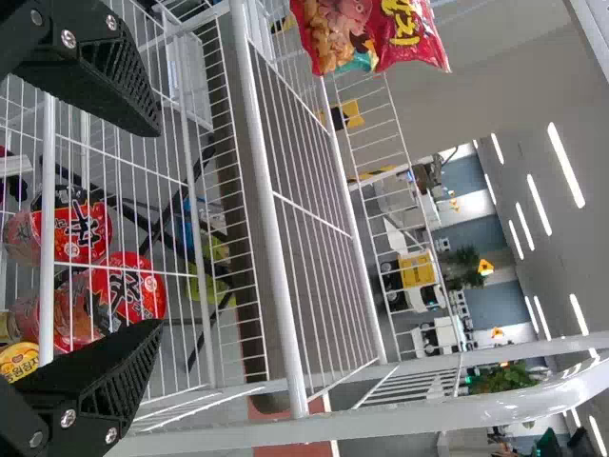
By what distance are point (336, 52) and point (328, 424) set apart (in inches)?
16.81

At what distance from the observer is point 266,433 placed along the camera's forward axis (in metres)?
0.26

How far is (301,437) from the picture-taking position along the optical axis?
0.818 ft

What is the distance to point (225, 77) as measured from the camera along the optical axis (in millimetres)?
692

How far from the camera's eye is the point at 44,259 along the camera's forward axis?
0.40m

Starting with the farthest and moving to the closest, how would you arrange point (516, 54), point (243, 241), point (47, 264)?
point (516, 54) → point (243, 241) → point (47, 264)

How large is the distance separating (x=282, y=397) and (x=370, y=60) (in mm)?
498

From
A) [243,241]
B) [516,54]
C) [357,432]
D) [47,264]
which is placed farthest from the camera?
[516,54]

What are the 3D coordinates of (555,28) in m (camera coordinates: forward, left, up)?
(1.419, -0.941, 0.759)

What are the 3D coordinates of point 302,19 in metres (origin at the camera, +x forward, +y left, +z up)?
(0.489, 0.009, 0.272)

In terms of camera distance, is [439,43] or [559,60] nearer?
[439,43]

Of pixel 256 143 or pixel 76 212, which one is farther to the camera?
pixel 76 212

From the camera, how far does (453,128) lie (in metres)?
2.02

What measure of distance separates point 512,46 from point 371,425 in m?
1.69

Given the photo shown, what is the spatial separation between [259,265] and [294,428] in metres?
0.36

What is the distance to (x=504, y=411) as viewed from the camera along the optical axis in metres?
0.21

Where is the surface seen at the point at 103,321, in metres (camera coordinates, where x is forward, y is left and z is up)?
(0.503, 0.277, -0.129)

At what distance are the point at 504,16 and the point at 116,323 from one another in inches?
69.05

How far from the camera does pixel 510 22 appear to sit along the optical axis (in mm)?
1492

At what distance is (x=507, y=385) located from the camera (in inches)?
287.23

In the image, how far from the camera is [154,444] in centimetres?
29.4

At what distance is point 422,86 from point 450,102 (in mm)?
235
